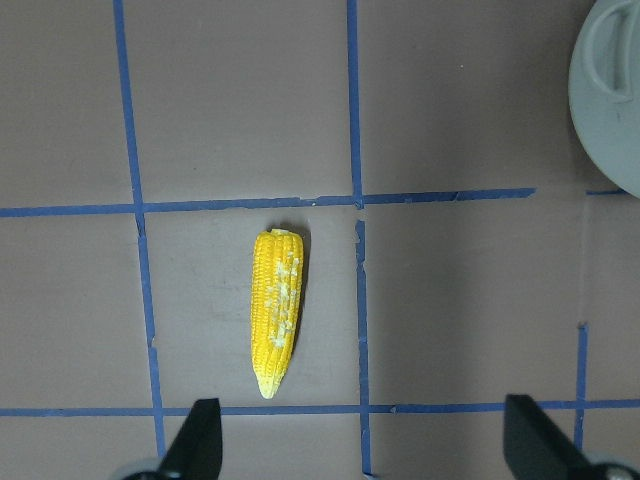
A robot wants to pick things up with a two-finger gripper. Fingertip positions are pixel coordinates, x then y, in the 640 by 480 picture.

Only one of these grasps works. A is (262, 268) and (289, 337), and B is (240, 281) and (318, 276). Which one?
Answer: B

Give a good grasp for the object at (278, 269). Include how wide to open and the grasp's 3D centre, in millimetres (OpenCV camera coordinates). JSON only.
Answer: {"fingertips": [[244, 310], [308, 315]], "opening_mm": 69, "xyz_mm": [-50, 76, 495]}

